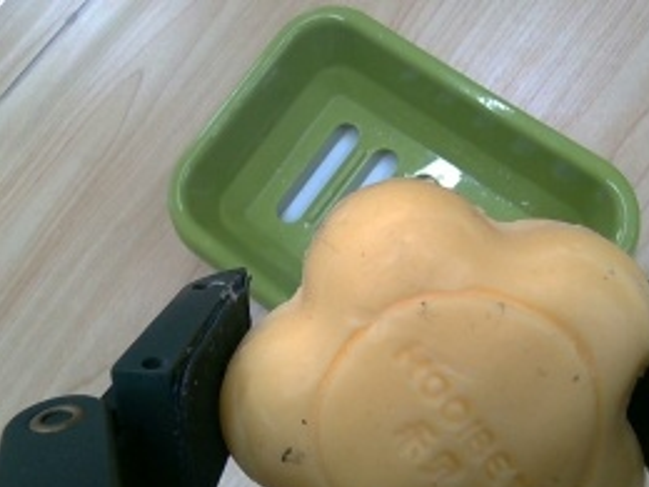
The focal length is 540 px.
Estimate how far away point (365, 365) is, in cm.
6.3
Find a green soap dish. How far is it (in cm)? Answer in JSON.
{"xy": [338, 138], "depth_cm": 19.0}
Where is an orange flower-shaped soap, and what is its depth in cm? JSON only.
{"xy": [443, 400], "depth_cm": 6.2}
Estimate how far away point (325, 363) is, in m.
0.065
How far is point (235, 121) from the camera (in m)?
0.172
